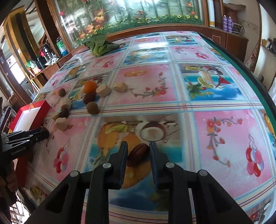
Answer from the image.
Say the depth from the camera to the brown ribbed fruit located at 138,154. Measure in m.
About 0.108 metres from the camera.
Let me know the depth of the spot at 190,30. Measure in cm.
It's roughly 89.5 centimetres from the lens.
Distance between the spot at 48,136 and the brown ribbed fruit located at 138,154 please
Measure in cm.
About 20.7 centimetres, straight-line.
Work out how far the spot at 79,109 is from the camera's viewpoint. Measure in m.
The depth is 0.207 metres.
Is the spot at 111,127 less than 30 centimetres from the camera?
Yes
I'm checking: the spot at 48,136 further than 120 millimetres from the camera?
Yes
